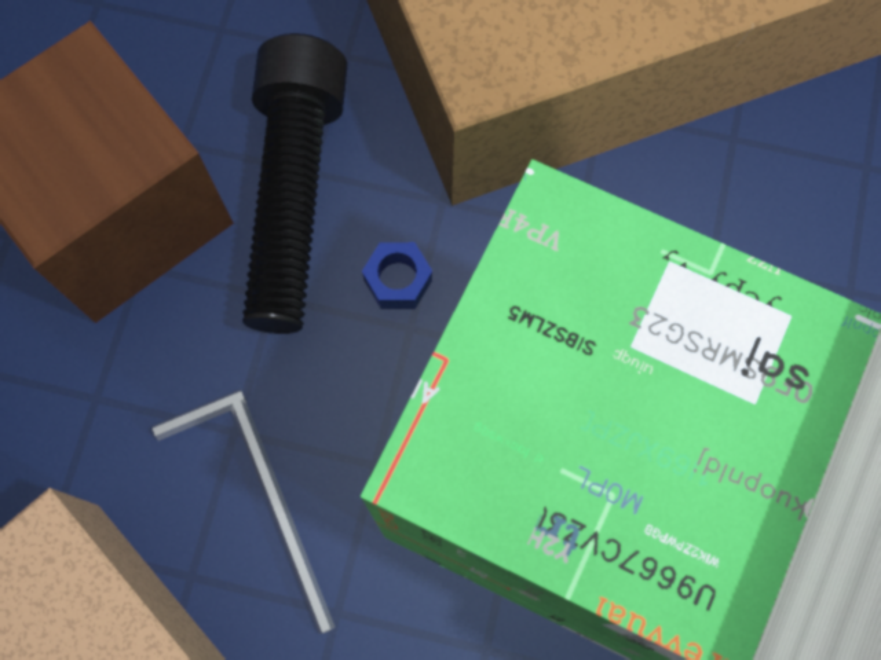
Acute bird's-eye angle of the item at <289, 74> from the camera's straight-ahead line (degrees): 3
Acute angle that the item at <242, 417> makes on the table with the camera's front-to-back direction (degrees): 24
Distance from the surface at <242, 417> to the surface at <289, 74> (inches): 4
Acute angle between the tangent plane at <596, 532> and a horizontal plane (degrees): 0
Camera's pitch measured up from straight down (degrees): 16
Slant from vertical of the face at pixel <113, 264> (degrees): 0
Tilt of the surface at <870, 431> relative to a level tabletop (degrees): 47
